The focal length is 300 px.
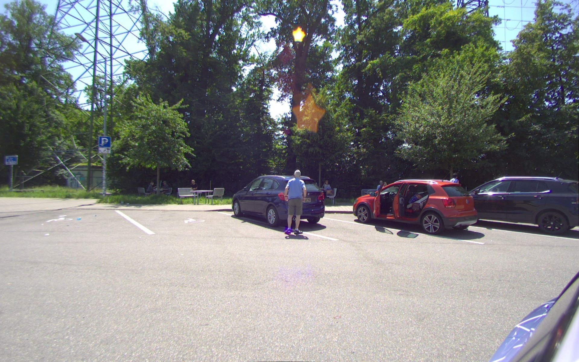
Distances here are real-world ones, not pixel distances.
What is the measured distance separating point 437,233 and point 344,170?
56.4 feet

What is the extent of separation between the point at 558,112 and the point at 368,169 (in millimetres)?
14082

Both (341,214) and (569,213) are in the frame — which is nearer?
(569,213)

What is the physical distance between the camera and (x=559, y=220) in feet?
27.4

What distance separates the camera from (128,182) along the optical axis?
100 ft

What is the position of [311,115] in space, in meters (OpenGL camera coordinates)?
(1.62, 3.69, -18.60)

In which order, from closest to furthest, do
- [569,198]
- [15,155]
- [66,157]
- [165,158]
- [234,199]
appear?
[569,198] < [234,199] < [165,158] < [15,155] < [66,157]

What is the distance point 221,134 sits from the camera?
27.0 metres

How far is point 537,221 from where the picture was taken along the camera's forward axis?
8711 millimetres

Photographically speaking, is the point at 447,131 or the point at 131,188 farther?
the point at 131,188

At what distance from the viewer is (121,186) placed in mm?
31365

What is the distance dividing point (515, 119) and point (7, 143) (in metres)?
40.4

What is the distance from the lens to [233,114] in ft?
97.6

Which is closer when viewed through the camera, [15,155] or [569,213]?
[569,213]

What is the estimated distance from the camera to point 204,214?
12183mm

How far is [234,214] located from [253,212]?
5.69ft

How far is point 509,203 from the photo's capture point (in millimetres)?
9221

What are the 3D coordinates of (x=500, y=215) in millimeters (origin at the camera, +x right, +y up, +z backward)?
(6753, -1136, -9414)

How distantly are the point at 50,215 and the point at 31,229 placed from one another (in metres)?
3.67

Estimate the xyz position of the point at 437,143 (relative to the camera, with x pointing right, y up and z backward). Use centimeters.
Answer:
(896, 194, -1763)

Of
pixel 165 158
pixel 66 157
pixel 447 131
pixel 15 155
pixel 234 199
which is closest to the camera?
pixel 234 199

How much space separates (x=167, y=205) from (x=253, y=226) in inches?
309

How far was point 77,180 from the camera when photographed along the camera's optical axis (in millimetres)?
32510
